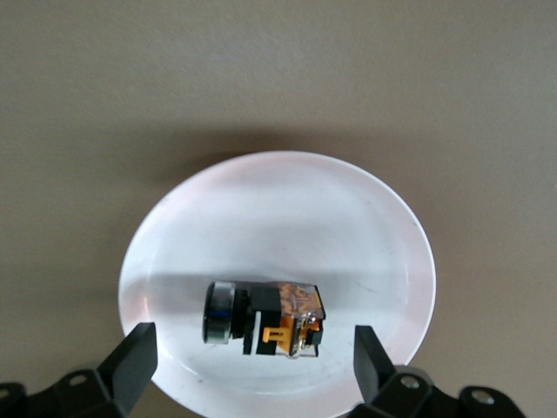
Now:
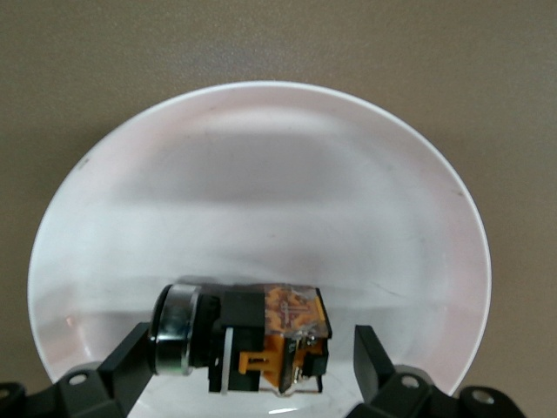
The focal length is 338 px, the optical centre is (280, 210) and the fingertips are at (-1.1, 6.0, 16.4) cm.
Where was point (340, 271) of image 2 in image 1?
[332, 272]
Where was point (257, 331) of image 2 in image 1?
[276, 314]
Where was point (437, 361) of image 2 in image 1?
[400, 337]
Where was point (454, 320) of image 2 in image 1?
[413, 309]
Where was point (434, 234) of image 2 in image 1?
[398, 250]
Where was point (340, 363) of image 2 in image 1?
[331, 340]
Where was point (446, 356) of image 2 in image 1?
[408, 332]
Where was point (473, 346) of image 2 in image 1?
[425, 325]
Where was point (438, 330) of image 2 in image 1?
[401, 316]
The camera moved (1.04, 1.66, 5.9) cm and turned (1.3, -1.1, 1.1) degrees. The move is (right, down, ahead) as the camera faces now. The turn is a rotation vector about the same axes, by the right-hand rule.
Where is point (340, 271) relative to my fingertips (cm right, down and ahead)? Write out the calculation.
Match in image 1: (332, 272)
Lens distortion: small
Corrected for the turn = (332, 272) rotated by (-1.3, 1.1, -1.1) degrees = (340, 279)
Disparity in y = 279 − 271 = 8 px, too small to triangulate
Estimated depth ≈ 15.2 cm
Right of the camera = (x − centre x) × depth / focal length = (340 − 280) × 15.2 / 338 = 2.7 cm
Down from the camera = (y − centre y) × depth / focal length = (271 − 210) × 15.2 / 338 = 2.7 cm
Offset = (right, down, depth) − fingertips = (2.7, 2.7, 15.2) − (-1.1, 6.0, 16.4) = (3.8, -3.3, -1.2) cm
Between the fingers? no
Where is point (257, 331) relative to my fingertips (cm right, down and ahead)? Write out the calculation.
Match in image 1: (276, 314)
Lens distortion: small
Corrected for the turn = (276, 314) rotated by (-1.3, 1.1, -1.1) degrees = (285, 322)
Disparity in x = 285 − 257 = 28 px
Pixels from centre = 285 − 280 = 5 px
Depth = (focal length × move right − pixels from centre × move ahead) / disparity = (338 × 1.04 − 5 × 5.9) / 28 = (351.52 − 29.5) / 28 = 322.02 / 28 = 11.5 cm
Right of the camera = (x − centre x) × depth / focal length = (257 − 280) × 11.5 / 338 = -0.8 cm
Down from the camera = (y − centre y) × depth / focal length = (331 − 210) × 11.5 / 338 = 4.1 cm
Offset = (right, down, depth) − fingertips = (-0.8, 4.1, 11.5) − (-1.1, 6.0, 16.4) = (0.3, -1.9, -4.9) cm
Between the fingers? no
